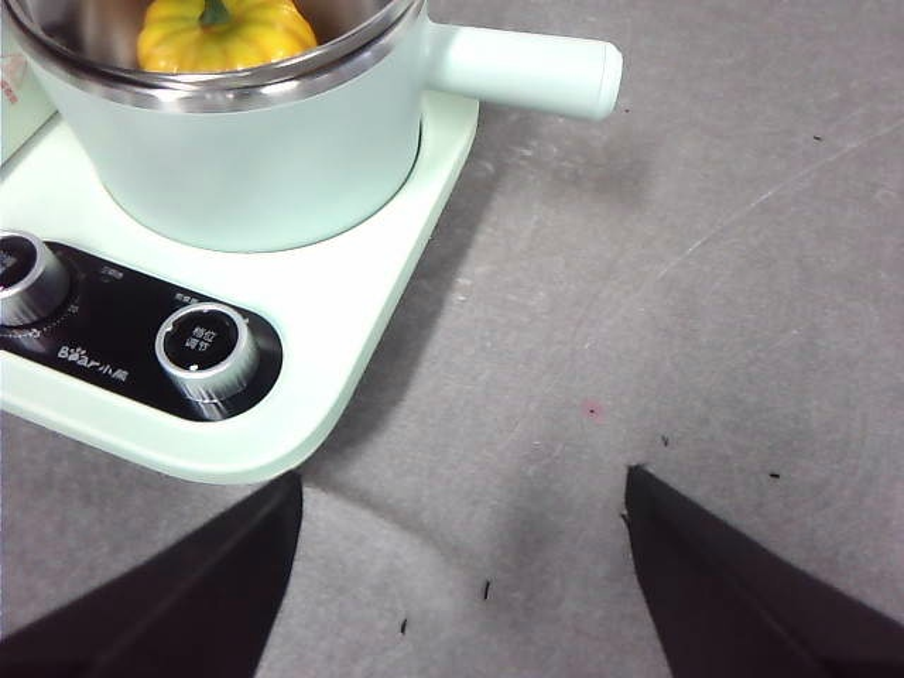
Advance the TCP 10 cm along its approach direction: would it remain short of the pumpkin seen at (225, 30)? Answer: yes
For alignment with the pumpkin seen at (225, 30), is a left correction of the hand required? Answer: yes
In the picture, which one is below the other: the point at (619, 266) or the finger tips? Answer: the finger tips
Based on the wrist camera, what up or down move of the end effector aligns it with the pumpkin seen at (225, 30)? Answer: 9.5 cm up
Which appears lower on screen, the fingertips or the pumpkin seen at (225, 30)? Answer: the fingertips
